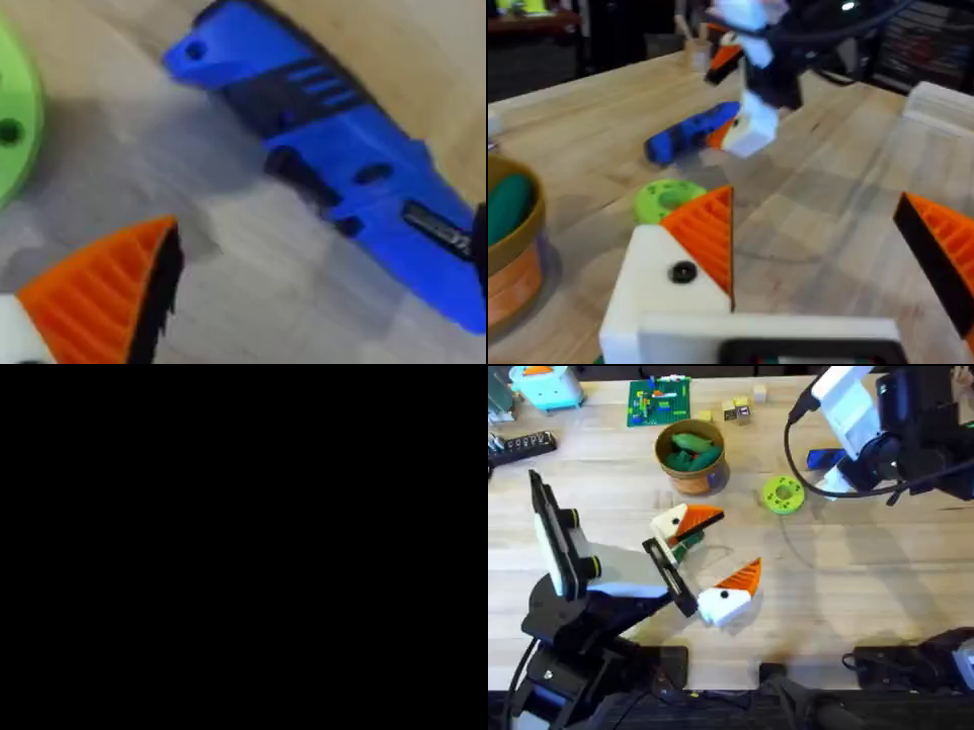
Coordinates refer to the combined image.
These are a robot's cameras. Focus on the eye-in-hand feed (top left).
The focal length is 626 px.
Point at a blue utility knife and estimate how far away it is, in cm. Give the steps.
Position in the image: (328, 157)
Opposite edges: (315, 203), (393, 121)
Apparent size = √((393 − 315)² + (203 − 121)²) = 113 px
Physical size ≈ 4.7 cm
Depth = focal length × physical size / apparent size = 626 × 4.7 / 113 = 26.0 cm
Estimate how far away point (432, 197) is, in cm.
26.5
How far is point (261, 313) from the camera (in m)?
0.281
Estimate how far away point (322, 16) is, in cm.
28.0
